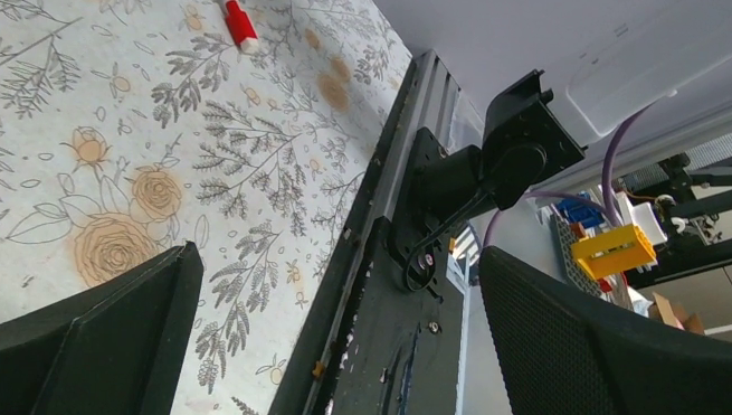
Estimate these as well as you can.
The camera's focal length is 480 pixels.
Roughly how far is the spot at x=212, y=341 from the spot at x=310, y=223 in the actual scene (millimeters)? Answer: 116 mm
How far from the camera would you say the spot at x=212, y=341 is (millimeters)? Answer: 236 mm
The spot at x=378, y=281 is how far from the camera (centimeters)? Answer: 36.3 cm
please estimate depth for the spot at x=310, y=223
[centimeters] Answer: 33.1 cm
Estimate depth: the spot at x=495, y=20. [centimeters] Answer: 66.2 cm
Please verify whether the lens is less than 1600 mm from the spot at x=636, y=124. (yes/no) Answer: yes
